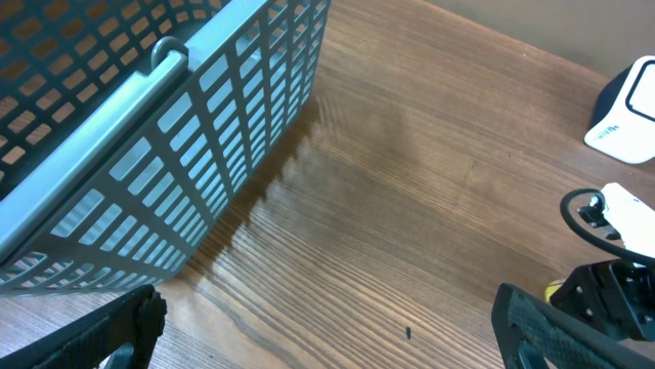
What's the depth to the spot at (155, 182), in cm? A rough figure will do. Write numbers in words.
Twenty-two centimetres
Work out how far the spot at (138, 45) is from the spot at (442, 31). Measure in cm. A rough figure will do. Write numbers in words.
Forty-nine centimetres
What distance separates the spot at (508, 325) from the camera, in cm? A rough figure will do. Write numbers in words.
Nine centimetres
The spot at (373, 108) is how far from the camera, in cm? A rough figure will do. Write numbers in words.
Fifty centimetres
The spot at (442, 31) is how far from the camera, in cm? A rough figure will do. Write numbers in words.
Fifty-eight centimetres
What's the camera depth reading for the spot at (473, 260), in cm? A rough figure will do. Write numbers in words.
Forty-one centimetres
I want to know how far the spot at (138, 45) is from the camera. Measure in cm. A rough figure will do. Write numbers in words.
Forty-five centimetres
